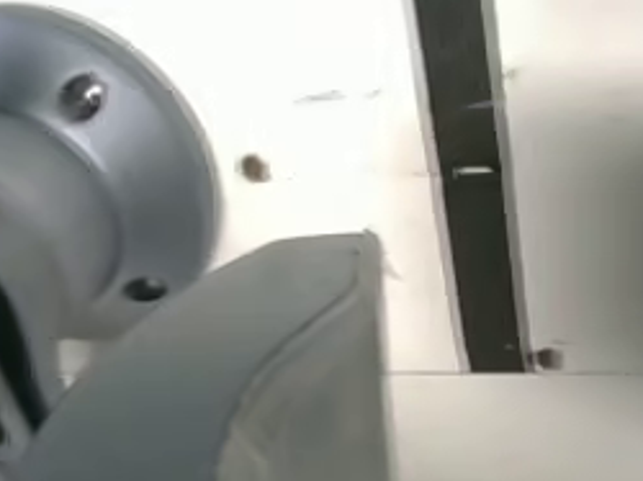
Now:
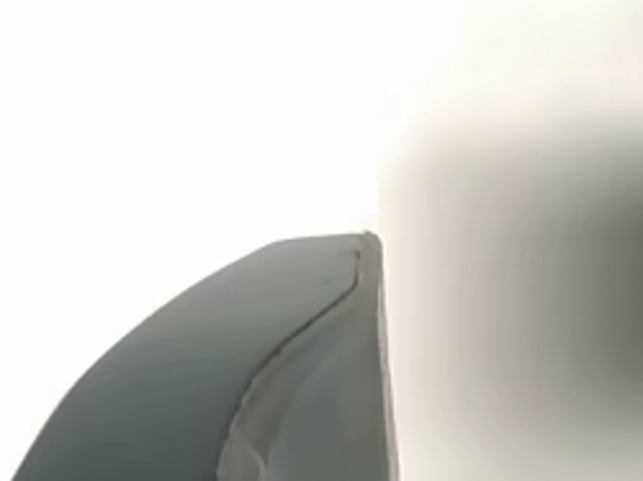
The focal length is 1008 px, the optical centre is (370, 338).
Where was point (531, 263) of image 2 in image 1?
out of view
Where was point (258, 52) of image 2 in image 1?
out of view
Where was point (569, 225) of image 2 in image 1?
out of view
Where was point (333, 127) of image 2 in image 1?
out of view
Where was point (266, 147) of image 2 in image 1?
out of view
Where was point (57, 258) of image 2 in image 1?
out of view
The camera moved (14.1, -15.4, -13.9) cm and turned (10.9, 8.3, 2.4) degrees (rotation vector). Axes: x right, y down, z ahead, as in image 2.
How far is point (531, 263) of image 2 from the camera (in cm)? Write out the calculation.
Same point in image 1: out of view, so can't triangulate
Depth by eye ≈ 31.9 cm
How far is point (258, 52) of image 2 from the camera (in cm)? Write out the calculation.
Same point in image 1: out of view, so can't triangulate
Depth by eye ≈ 29.7 cm
